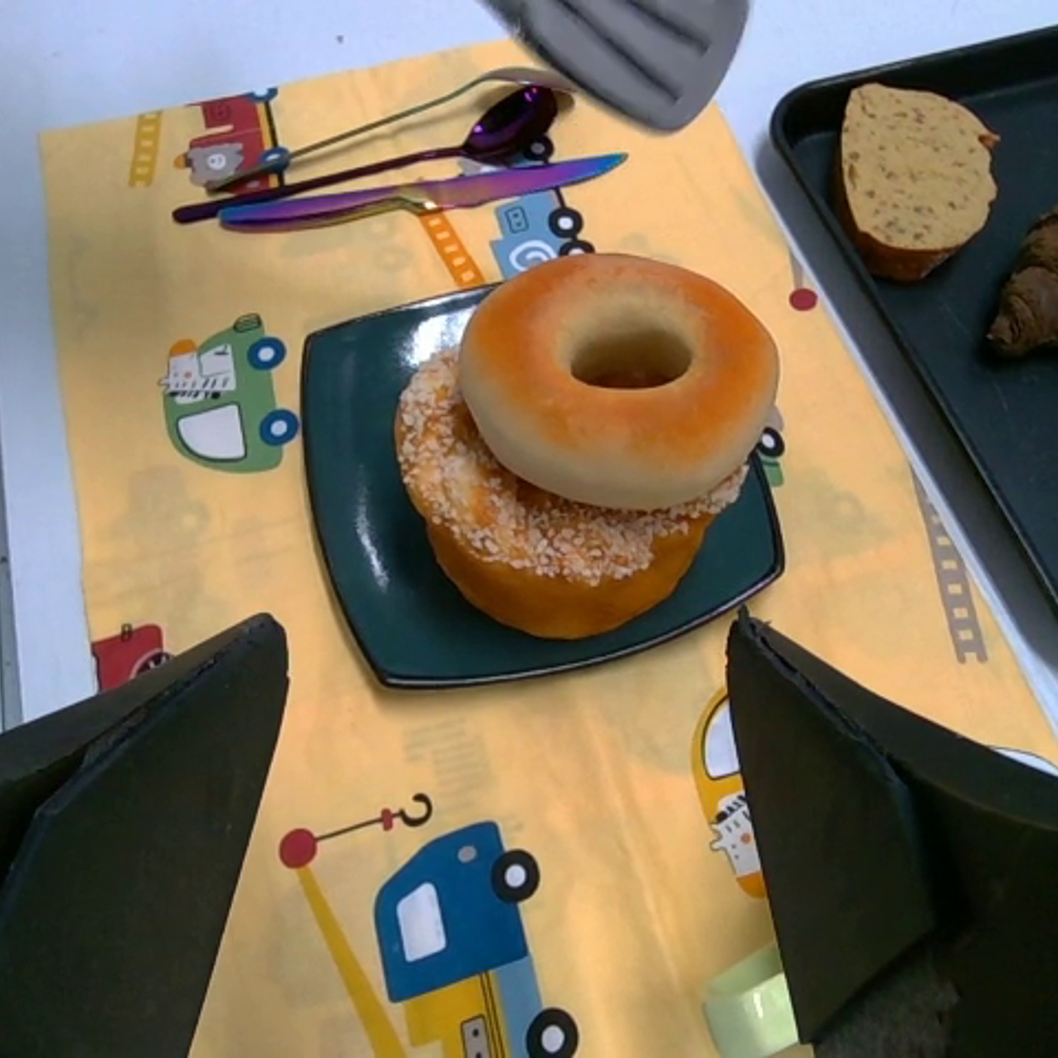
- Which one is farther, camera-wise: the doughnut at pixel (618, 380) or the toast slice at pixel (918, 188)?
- the toast slice
